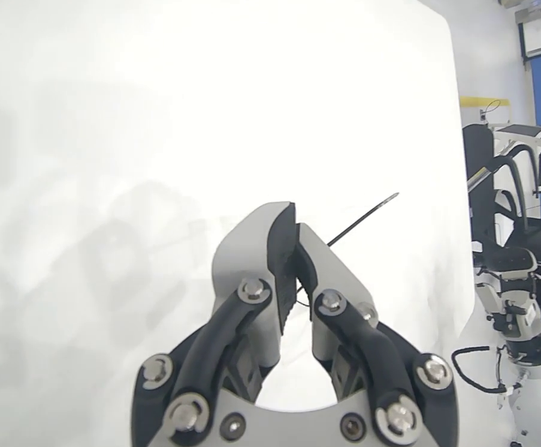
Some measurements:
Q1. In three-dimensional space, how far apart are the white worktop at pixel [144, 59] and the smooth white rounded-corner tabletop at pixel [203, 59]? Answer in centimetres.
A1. 3.9

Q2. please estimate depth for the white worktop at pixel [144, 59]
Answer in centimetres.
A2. 16.7

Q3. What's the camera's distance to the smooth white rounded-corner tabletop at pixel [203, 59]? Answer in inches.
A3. 7.5

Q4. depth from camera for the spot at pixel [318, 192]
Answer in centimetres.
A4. 26.5

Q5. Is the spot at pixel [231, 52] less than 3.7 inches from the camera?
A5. no

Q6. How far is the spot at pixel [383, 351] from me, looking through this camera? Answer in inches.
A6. 2.7

